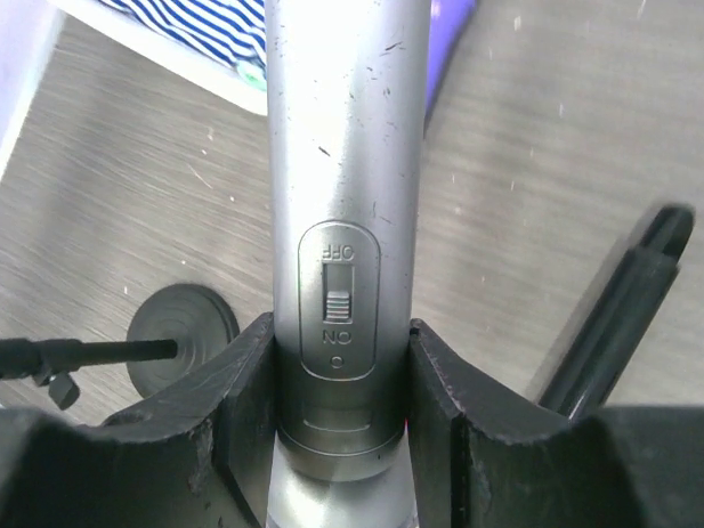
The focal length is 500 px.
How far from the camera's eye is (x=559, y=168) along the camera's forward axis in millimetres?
345

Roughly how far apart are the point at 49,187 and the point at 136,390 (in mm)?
239

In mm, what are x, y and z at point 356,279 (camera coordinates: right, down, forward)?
(1, 3, 105)

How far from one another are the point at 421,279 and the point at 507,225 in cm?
7.3

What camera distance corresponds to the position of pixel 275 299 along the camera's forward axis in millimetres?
116

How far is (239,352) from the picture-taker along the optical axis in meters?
0.11

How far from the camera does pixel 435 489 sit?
8.1cm

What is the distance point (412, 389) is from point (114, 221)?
1.462 feet

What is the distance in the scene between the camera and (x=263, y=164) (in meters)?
0.43

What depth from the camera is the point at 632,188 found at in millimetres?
327

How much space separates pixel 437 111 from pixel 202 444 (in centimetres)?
35.5

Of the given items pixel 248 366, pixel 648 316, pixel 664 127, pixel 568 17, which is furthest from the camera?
pixel 568 17

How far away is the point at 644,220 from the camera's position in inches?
12.73

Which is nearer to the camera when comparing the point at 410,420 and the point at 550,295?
the point at 410,420

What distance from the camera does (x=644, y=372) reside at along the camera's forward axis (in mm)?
313

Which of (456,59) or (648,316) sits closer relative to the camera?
(648,316)

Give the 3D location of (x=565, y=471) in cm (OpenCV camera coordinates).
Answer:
(1.8, 1.7, 4.0)

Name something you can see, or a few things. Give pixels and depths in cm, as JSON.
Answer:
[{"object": "silver microphone", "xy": [348, 160], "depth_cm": 9.8}]
